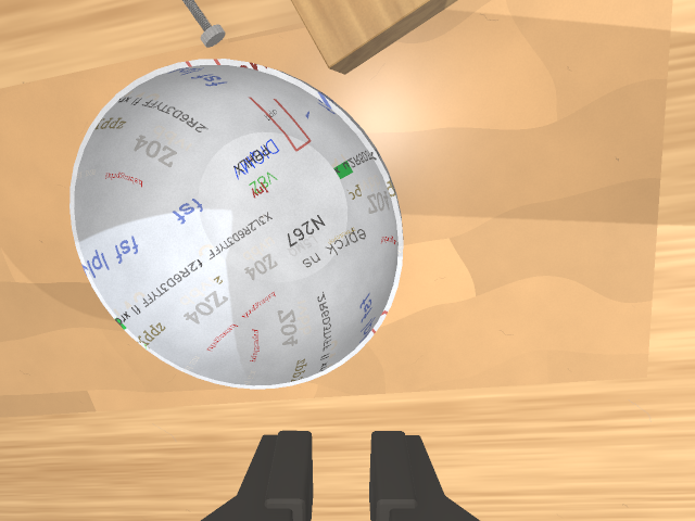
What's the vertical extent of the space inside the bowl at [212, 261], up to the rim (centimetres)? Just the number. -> 6.1
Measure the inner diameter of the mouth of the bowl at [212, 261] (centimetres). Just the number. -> 14.4
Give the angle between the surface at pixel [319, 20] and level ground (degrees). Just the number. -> 0
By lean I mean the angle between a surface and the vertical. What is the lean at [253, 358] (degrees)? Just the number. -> 11
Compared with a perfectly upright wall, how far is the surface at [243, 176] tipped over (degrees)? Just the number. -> 90
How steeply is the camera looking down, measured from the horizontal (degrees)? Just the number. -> 68
